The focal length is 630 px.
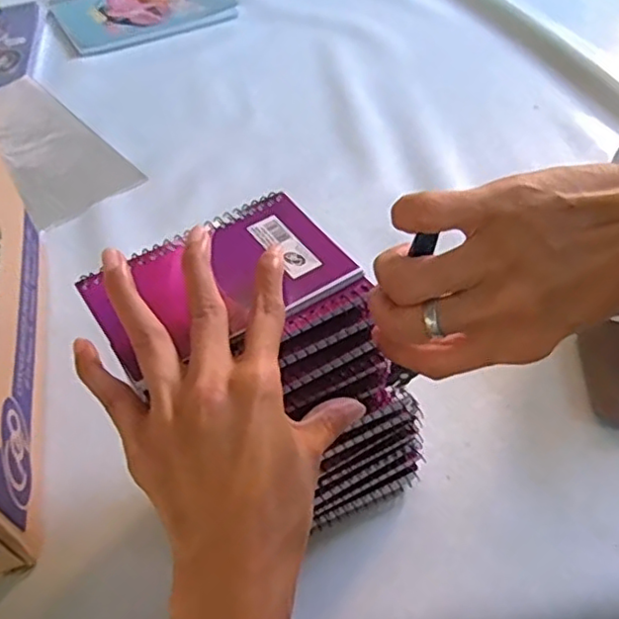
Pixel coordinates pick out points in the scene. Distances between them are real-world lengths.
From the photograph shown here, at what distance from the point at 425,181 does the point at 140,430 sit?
434 mm

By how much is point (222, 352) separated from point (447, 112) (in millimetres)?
520

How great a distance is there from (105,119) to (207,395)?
0.55 m

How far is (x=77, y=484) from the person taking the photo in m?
0.43

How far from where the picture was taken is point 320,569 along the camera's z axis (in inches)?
14.50

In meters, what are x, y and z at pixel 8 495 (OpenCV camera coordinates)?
(-0.174, 0.108, 0.370)

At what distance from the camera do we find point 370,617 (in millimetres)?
350

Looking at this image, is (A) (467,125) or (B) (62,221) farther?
(A) (467,125)

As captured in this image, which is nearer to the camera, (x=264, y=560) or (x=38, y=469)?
(x=264, y=560)

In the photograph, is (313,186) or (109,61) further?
(109,61)

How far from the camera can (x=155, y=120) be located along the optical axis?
0.73 metres

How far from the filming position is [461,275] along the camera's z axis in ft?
0.82

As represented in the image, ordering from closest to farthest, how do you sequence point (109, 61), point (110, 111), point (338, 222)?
1. point (338, 222)
2. point (110, 111)
3. point (109, 61)

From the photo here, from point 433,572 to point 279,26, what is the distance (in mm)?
744

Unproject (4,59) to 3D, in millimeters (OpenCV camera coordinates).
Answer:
(-376, -307, 830)

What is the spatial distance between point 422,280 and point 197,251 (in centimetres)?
12.2

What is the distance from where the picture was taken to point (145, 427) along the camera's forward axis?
28.3cm

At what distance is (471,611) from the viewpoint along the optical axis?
34.8cm

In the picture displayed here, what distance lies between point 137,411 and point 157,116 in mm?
524

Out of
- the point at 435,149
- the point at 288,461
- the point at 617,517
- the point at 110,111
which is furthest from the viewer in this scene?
the point at 110,111

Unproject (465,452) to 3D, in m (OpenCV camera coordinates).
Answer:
(0.106, 0.097, 0.418)

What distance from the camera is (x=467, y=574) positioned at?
36.1cm

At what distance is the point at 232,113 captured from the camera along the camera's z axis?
29.08 inches
